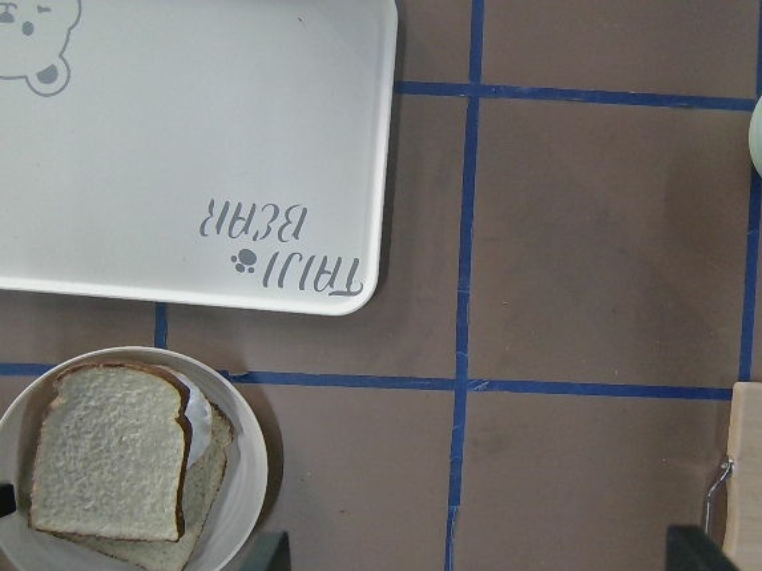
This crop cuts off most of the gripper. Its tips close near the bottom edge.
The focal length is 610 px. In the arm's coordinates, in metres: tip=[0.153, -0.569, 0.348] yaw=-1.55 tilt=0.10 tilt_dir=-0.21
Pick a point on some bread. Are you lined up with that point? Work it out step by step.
Bread: pixel (116, 431)
Where the gripper would land: (435, 393)
Gap right in the picture ≈ -0.240 m
Gap up in the picture ≈ -0.020 m
Picture right, in the arm's axes = (cos(yaw), sin(yaw)) = (cos(-1.55), sin(-1.55)) = (0.021, -1.000)
Picture up, in the arm's axes = (-sin(yaw), cos(yaw)) = (1.000, 0.021)
Move = gap right · picture right + gap up · picture up = -0.240 · (0.021, -1.000) + (-0.020) · (1.000, 0.021) = (-0.025, 0.240) m
Goal = tip + move = (0.153, -0.569) + (-0.025, 0.240) = (0.128, -0.329) m
Distance to move = √((-0.025)² + 0.240²) = 0.241 m
Lined up (within 0.02 m)? 0.241 ≥ 0.02, so no
